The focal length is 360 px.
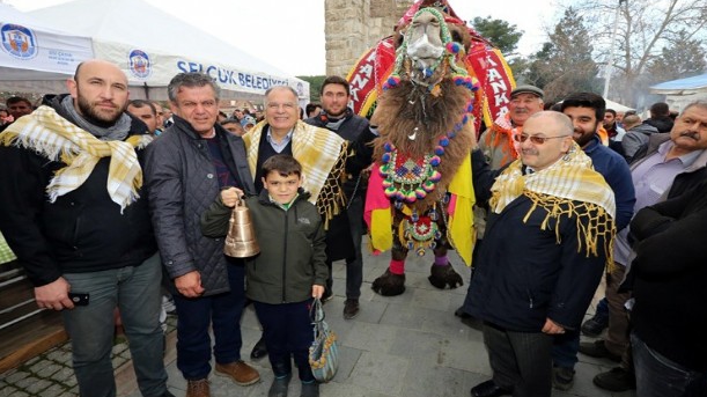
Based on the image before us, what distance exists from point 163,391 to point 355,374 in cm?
128

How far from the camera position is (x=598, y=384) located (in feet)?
8.08

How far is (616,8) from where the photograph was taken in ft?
57.4

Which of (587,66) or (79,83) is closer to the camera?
(79,83)

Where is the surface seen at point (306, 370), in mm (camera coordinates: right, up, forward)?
(-308, -1128, 2363)

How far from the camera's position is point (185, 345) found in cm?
235

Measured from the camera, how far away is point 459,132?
8.25 ft

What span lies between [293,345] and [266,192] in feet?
3.26

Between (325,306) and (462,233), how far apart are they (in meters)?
1.68

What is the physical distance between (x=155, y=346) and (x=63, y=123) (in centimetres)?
140

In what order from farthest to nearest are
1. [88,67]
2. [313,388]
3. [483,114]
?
1. [483,114]
2. [313,388]
3. [88,67]

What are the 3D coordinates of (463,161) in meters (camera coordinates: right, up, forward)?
(0.78, 0.26, 2.49)

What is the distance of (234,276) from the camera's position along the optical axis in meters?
2.46

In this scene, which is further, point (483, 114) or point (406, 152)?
point (483, 114)

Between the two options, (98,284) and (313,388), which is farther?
(313,388)

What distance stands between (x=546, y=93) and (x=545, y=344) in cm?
2488

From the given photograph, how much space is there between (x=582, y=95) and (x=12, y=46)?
493 cm

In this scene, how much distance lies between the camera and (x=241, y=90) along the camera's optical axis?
6.73 m

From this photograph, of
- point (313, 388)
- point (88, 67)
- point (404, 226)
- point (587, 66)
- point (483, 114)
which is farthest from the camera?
point (587, 66)

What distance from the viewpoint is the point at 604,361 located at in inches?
108

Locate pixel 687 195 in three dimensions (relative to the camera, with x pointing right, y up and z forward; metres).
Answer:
(1.52, 0.02, 1.58)

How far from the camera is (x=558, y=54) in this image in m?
22.4

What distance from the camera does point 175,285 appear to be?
7.17 ft
